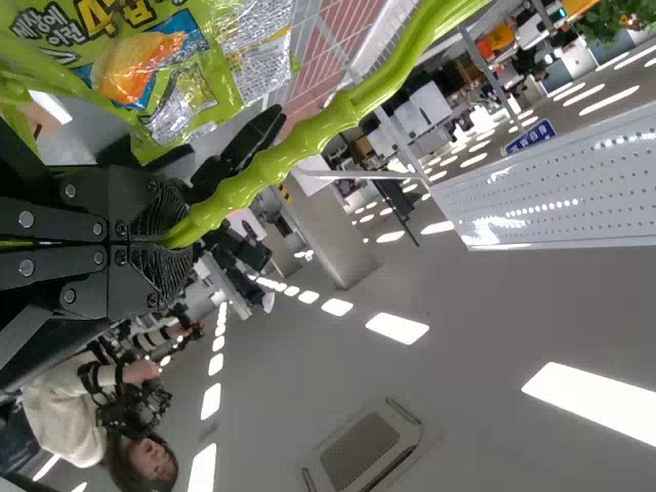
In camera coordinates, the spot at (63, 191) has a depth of 5.0in.
